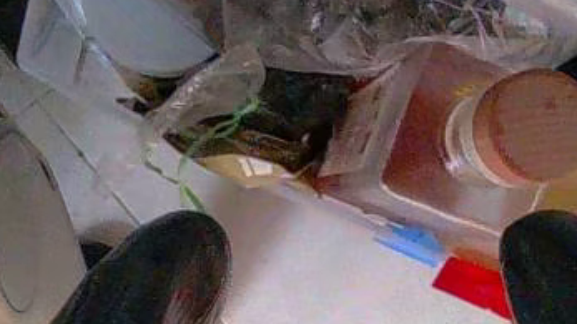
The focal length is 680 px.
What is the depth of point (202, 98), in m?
0.30
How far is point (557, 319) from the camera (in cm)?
8.4
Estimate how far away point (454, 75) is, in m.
0.23
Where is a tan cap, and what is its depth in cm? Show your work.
Pixel: (532, 120)
Endpoints: (533, 70), (533, 181)
Span in the image = 181 − 70 = 111 px
True span ≈ 3.1 cm
Depth = focal length × true span / span in the image = 680 × 3.1 / 111 = 19.0 cm
